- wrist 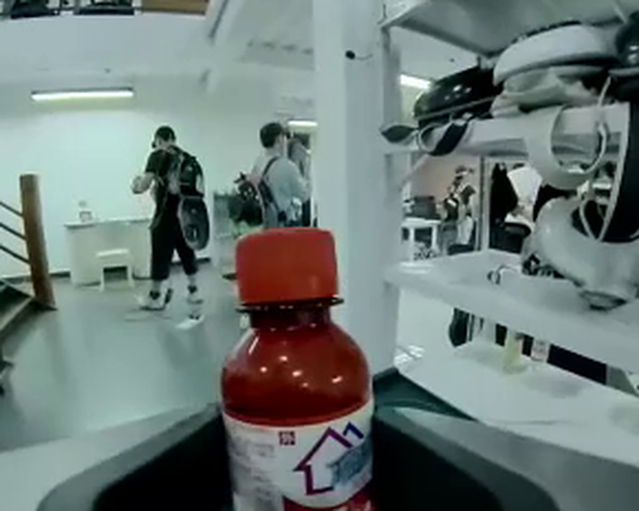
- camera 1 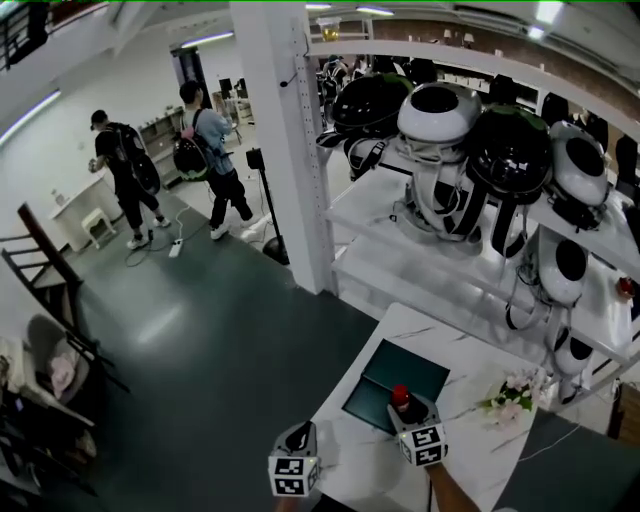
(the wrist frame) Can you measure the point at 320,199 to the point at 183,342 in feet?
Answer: around 5.2 feet
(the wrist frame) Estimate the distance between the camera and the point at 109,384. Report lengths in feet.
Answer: around 5.4 feet
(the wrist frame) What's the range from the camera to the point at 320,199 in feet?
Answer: around 4.1 feet
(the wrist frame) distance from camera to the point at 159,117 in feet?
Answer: around 13.0 feet
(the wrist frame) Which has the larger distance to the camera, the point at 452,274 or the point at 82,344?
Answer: the point at 82,344
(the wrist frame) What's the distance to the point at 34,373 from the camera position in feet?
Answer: around 5.3 feet
